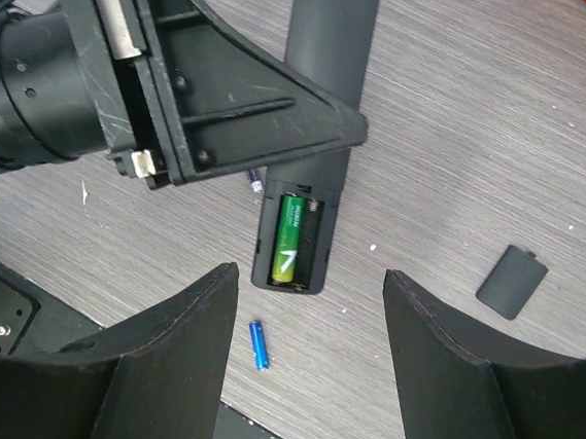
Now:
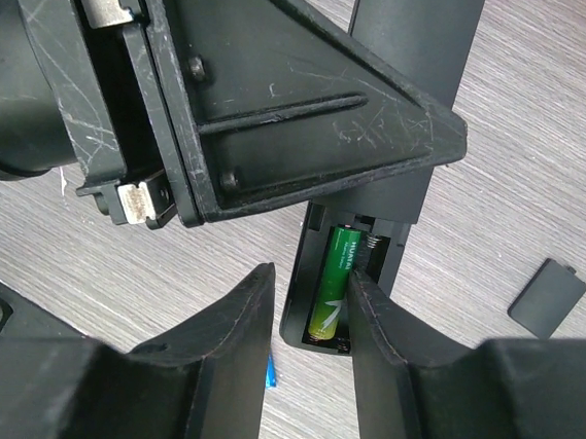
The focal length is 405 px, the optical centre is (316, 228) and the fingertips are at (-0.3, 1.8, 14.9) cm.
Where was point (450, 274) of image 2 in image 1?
[422, 262]
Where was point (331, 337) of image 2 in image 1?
[289, 280]
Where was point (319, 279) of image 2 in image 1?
[276, 234]
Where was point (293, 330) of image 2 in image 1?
[259, 275]
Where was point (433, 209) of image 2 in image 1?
[403, 204]
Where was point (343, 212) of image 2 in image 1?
[288, 183]
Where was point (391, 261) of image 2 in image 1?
[327, 220]
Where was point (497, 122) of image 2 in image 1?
[457, 127]
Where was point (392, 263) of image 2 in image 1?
[328, 222]
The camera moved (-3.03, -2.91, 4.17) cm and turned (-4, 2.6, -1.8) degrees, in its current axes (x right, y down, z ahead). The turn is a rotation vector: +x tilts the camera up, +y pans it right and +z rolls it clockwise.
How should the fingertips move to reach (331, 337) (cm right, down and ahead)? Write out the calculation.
Match in image 1: (289, 280)
Lens distortion: small
With the camera's turn undone = (289, 280) rotated by (4, -2.6, 1.8) degrees = (270, 250)
Disparity in y = 250 − 337 = -87 px
Pixels from centre = 250 − 228 = 22 px
Depth = (focal length × move down − pixels from centre × move ahead) ÷ disparity = (405 × (-2.91) − 22 × 4.17) ÷ (-87) = (-1178.55 − 91.74) ÷ (-87) = -1270.29 ÷ (-87) = 14.6 cm
Right of the camera = (x − centre x) × depth ÷ focal length = (331 − 316) × 14.6 ÷ 405 = 0.5 cm
Down from the camera = (y − centre y) × depth ÷ focal length = (337 − 228) × 14.6 ÷ 405 = 3.9 cm
From the fingertips = (right, down, depth) − fingertips = (0.5, 3.9, 14.6) − (-0.3, 1.8, 14.9) = (0.8, 2.1, -0.3) cm
Between the fingers? maybe
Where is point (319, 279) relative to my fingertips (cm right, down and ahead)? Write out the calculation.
Match in image 1: (276, 234)
Lens distortion: small
With the camera's turn undone = (276, 234) rotated by (4, -2.6, 1.8) degrees = (258, 204)
Disparity in y = 204 − 279 = -75 px
Pixels from centre = 204 − 228 = -24 px
Depth = (focal length × move down − pixels from centre × move ahead) ÷ disparity = (405 × (-2.91) − (-24) × 4.17) ÷ (-75) = (-1178.55 − (-100.08)) ÷ (-75) = -1078.47 ÷ (-75) = 14.4 cm
Right of the camera = (x − centre x) × depth ÷ focal length = (319 − 316) × 14.4 ÷ 405 = 0.1 cm
Down from the camera = (y − centre y) × depth ÷ focal length = (279 − 228) × 14.4 ÷ 405 = 1.8 cm
From the fingertips = (right, down, depth) − fingertips = (0.1, 1.8, 14.4) − (-0.3, 1.8, 14.9) = (0.4, 0.0, -0.5) cm
Between the fingers? yes
